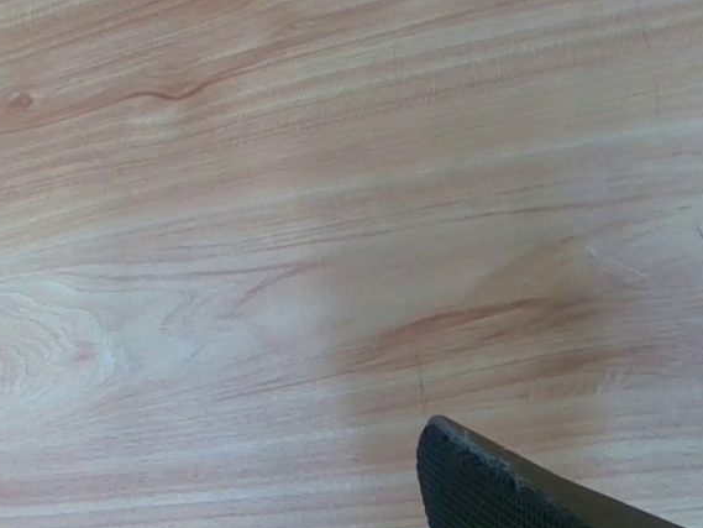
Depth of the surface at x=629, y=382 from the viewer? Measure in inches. 9.0 inches.
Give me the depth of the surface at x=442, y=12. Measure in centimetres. 24.0 centimetres.
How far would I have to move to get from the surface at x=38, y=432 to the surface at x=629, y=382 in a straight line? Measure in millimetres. 187 millimetres.
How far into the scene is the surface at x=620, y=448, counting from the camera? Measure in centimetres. 22.9 centimetres.
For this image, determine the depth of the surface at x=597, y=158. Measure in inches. 9.1 inches.
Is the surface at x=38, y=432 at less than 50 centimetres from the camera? Yes.
